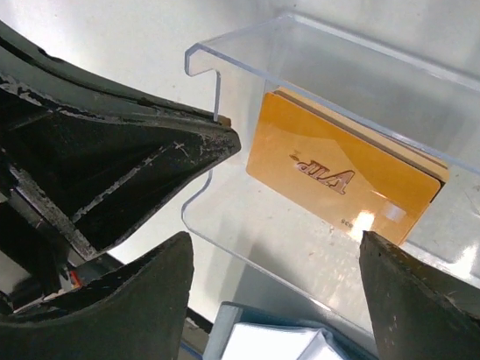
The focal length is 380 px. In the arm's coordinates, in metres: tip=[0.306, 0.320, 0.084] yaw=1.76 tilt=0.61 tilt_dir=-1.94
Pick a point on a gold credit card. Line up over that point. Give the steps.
Gold credit card: at (337, 167)
Spot straight below the gripper: (328, 181)
Offset right in the picture ≈ 0.004 m
Offset up in the picture ≈ 0.009 m
Picture right, in the arm's axes = (cos(yaw), sin(yaw)) = (cos(1.76), sin(1.76)) = (-0.188, 0.982)
Picture up, in the arm's axes = (-sin(yaw), cos(yaw)) = (-0.982, -0.188)
Move = offset right × picture right + offset up × picture up = 0.004 × (-0.188, 0.982) + 0.009 × (-0.982, -0.188) = (-0.010, 0.002) m
Target = tip + move = (0.306, 0.320) + (-0.010, 0.002) = (0.296, 0.322) m
Length of the move = √((-0.010)² + 0.002²) = 0.010 m
Lined up before the move (within 0.02 m)? 0.010 < 0.02, so yes
